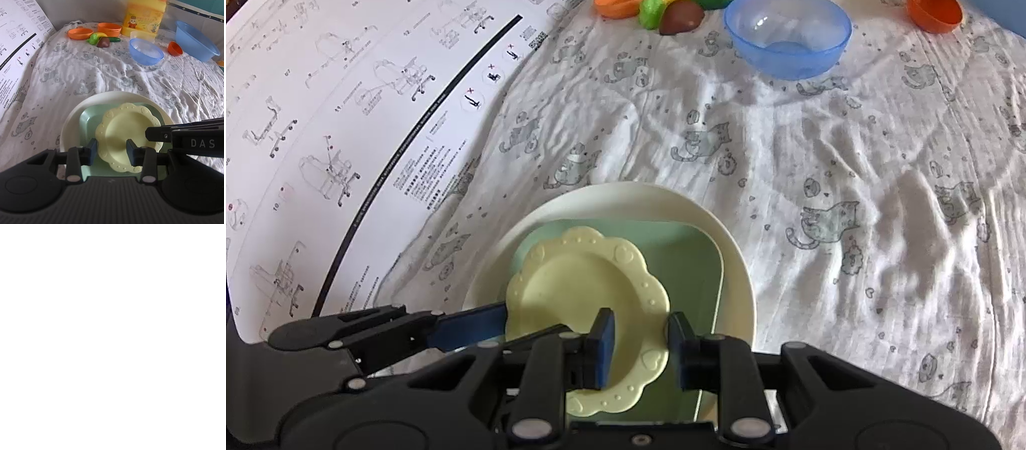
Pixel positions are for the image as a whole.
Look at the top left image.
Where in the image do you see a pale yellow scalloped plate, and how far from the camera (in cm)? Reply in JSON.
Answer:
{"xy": [127, 130], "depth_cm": 16.9}

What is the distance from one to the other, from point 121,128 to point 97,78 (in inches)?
5.75

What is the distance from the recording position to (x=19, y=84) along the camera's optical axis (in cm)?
25.7

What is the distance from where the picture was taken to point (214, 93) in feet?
1.096

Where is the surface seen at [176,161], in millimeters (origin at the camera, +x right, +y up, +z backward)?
(44, -34, -76)

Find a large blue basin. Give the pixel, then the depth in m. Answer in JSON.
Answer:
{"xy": [195, 41], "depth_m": 0.379}

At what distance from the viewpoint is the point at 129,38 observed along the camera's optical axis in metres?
0.426

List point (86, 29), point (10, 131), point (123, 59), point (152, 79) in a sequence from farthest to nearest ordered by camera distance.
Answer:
point (86, 29) → point (123, 59) → point (152, 79) → point (10, 131)

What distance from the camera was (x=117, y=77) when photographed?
287 millimetres

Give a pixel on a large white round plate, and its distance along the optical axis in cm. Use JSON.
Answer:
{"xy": [75, 117], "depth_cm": 19.6}

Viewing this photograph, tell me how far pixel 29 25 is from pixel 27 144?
42.9cm

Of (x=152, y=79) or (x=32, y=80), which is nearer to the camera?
(x=32, y=80)

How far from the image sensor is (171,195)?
45 mm

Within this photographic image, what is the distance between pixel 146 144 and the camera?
0.544 ft

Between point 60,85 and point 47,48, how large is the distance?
19.6 centimetres

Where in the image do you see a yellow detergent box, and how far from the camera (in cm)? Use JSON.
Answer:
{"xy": [144, 17], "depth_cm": 37.8}

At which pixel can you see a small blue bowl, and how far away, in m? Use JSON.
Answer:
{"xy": [146, 51], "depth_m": 0.380}

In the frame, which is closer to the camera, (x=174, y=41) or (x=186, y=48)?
(x=186, y=48)

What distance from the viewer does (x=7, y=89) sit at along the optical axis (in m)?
0.223

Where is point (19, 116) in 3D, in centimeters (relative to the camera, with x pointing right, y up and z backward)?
(-18.0, -0.9, -20.3)

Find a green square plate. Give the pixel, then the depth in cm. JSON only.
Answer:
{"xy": [89, 118], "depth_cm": 20.5}

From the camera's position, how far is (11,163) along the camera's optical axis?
5.86 inches

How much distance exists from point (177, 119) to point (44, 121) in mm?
257
